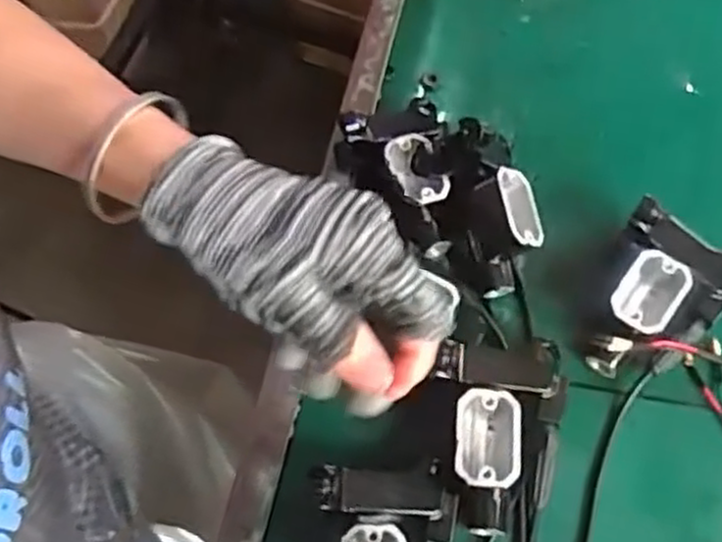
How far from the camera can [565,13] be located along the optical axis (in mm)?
459

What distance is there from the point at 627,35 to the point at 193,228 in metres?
0.309

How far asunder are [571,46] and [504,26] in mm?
43

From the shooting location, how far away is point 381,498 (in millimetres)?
312

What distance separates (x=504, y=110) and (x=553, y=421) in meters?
0.185

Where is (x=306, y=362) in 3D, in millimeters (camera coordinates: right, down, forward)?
(-22, 36, 300)

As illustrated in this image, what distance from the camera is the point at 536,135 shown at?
419 mm

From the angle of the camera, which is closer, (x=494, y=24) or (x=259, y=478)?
(x=259, y=478)

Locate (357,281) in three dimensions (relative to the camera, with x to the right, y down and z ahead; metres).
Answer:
(-0.001, 0.004, 0.262)

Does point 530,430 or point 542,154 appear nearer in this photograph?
point 530,430

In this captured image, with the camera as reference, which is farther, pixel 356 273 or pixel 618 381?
pixel 618 381

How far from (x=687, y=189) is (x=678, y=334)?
0.297 feet

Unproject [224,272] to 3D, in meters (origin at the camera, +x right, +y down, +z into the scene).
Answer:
(-0.047, 0.001, 0.260)

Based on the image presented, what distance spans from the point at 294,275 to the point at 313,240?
0.045 feet

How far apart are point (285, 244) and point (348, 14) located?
42.26 inches

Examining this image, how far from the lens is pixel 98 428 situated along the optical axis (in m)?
0.403

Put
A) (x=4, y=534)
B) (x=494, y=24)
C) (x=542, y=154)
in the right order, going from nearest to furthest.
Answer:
(x=4, y=534), (x=542, y=154), (x=494, y=24)

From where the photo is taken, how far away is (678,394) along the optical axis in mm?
348

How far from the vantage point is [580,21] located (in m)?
0.454

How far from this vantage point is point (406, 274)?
10.28 inches

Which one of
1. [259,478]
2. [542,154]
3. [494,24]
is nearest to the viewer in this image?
[259,478]

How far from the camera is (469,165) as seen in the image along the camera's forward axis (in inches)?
14.39

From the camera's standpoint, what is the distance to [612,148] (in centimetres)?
41.1
